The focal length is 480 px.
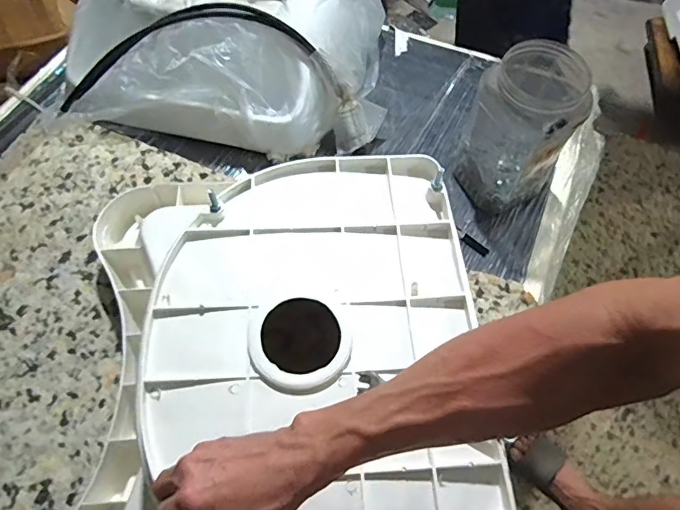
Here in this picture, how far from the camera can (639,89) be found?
176.8cm

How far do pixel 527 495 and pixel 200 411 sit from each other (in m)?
0.93

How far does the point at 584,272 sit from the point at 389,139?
738mm

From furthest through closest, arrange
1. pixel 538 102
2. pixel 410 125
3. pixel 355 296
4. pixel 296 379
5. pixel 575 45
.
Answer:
pixel 575 45
pixel 410 125
pixel 538 102
pixel 355 296
pixel 296 379

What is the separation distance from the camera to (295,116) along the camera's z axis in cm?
93.9

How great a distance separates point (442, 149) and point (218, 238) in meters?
0.60

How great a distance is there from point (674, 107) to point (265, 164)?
1.50 m

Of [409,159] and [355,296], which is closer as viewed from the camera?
[355,296]

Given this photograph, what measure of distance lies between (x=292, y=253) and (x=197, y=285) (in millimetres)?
115

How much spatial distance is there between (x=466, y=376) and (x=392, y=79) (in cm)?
93.4

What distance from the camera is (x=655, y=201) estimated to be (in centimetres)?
150.3

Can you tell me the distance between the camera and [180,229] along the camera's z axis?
75.0 cm

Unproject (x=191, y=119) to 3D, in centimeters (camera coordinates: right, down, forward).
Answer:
(-29.7, -27.2, 96.5)

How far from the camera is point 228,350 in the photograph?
1.711 feet

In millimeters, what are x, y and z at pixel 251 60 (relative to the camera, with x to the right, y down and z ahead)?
(-165, -362, 894)

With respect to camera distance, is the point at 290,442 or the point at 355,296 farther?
the point at 355,296

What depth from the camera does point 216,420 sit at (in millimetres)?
486

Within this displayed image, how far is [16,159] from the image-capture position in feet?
3.17

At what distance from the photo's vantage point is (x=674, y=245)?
140.8 cm

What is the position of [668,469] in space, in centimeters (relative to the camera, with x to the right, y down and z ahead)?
(80.5, 52.4, 118.1)

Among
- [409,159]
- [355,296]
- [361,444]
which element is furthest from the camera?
[409,159]

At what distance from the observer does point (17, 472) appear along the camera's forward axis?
66.9 centimetres

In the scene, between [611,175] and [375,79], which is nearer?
[375,79]
